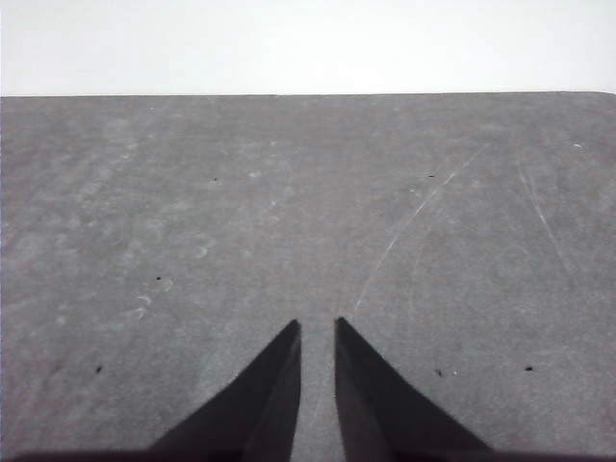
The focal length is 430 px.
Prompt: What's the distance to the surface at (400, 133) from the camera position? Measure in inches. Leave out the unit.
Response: 21.7

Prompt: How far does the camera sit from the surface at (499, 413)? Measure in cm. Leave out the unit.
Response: 23.2

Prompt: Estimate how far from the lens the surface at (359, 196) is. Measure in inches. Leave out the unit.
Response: 16.5

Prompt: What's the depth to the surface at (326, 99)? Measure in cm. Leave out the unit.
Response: 65.8

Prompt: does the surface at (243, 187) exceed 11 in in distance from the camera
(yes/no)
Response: yes

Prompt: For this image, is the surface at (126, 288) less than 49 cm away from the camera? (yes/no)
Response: yes

